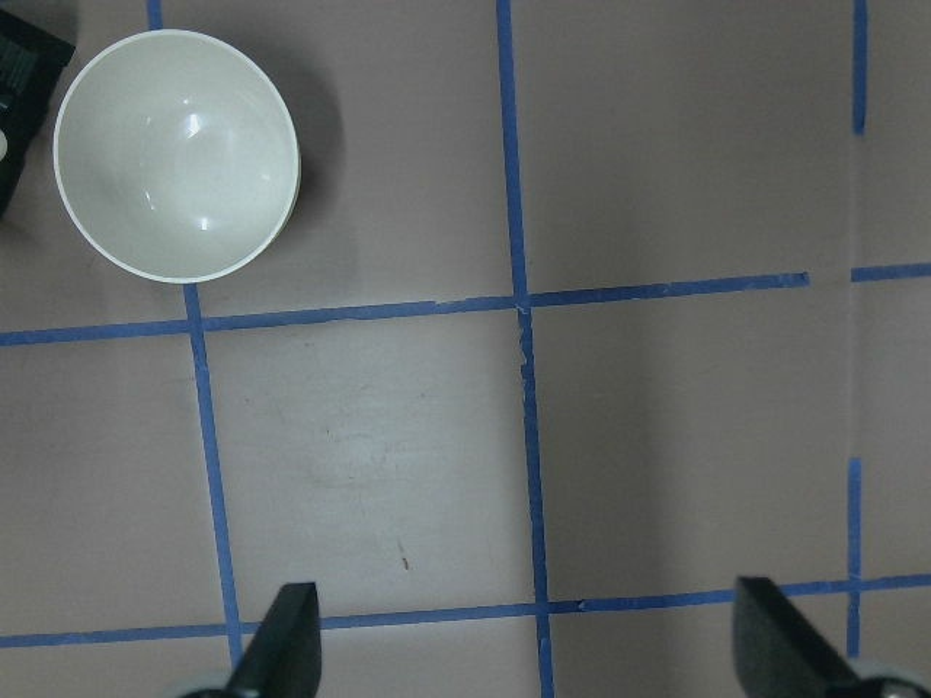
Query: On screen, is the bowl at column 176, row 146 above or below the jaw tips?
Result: Above
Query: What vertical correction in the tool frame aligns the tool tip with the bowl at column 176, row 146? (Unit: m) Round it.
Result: Up: 0.17 meters
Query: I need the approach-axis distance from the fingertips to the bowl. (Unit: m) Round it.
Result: 0.33 meters
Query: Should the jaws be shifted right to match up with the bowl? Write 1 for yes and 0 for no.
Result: 0
